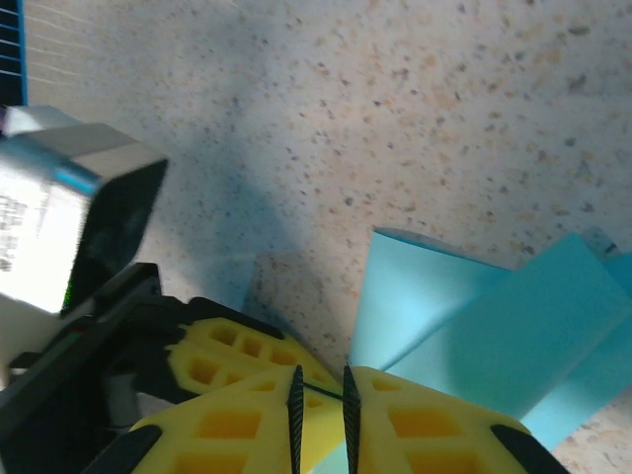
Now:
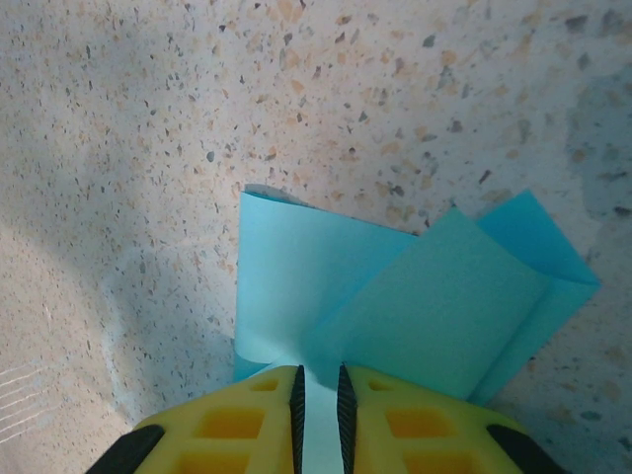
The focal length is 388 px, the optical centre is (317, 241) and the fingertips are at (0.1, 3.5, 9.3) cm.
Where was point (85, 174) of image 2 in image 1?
[211, 199]
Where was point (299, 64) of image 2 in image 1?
[448, 142]
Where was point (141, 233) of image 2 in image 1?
[264, 255]
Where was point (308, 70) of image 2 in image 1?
[456, 147]
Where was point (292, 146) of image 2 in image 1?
[433, 203]
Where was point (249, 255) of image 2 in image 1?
[372, 285]
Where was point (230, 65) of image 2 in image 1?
[380, 133]
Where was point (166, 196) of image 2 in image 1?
[296, 227]
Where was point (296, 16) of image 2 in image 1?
[451, 106]
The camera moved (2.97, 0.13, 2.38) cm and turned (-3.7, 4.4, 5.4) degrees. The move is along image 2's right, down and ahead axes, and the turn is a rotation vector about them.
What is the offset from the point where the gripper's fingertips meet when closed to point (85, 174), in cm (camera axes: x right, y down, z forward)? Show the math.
Same point in image 1: (211, 199)
Lens distortion: small
Corrected for the turn = (211, 199) rotated by (3.7, -4.4, -5.4) degrees = (172, 184)
Disparity in x = 172 - 85 = 87 px
Pixels from centre = 172 - 317 = -145 px
Depth = (focal length * move right - pixels from centre * move ahead) / disparity = (388 * 2.97 - (-145) * 2.38) / 87 = (1152.36 - (-345.1)) / 87 = 1497.46 / 87 = 17.2 cm
Right of the camera = (x - centre x) * depth / focal length = (85 - 317) * 17.2 / 388 = -10.3 cm
Down from the camera = (y - centre y) * depth / focal length = (174 - 241) * 17.2 / 388 = -3.0 cm
From the fingertips = (right, down, depth) - fingertips = (-10.3, -3.0, 17.2) - (0.1, 3.5, 9.3) = (-10.4, -6.5, 7.9) cm
Would closing now pinch that exact spot? no
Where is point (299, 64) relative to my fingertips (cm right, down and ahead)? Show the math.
Same point in image 1: (448, 142)
Lens distortion: small
Corrected for the turn = (448, 142) rotated by (3.7, -4.4, -5.4) degrees = (407, 107)
Disparity in x = 407 - 299 = 108 px
Pixels from centre = 407 - 317 = 90 px
Depth = (focal length * move right - pixels from centre * move ahead) / disparity = (388 * 2.97 - 90 * 2.38) / 108 = (1152.36 - 214.2) / 108 = 938.16 / 108 = 8.7 cm
Right of the camera = (x - centre x) * depth / focal length = (299 - 317) * 8.7 / 388 = -0.4 cm
Down from the camera = (y - centre y) * depth / focal length = (64 - 241) * 8.7 / 388 = -4.0 cm
From the fingertips = (right, down, depth) - fingertips = (-0.4, -4.0, 8.7) - (0.1, 3.5, 9.3) = (-0.5, -7.5, -0.6) cm
Would closing now pinch that exact spot? no
